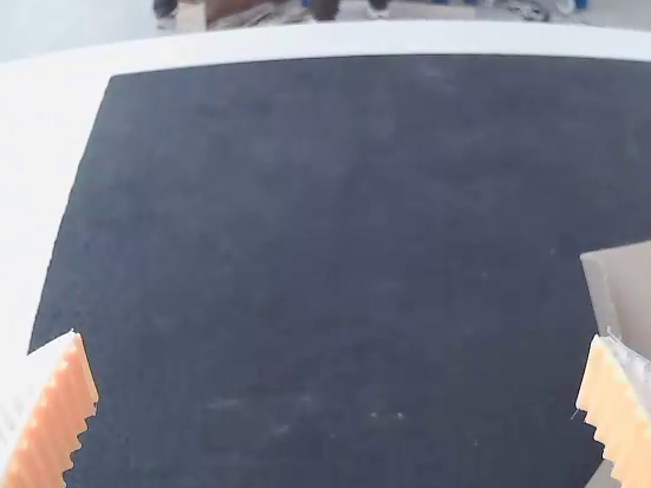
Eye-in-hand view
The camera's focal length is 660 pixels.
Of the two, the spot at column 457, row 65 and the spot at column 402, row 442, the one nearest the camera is the spot at column 402, row 442.
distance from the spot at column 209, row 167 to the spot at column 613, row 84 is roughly 616 millimetres
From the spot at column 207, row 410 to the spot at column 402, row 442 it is 147 millimetres.
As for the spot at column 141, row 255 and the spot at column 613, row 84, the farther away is the spot at column 613, row 84.
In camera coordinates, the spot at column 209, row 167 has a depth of 709 millimetres.
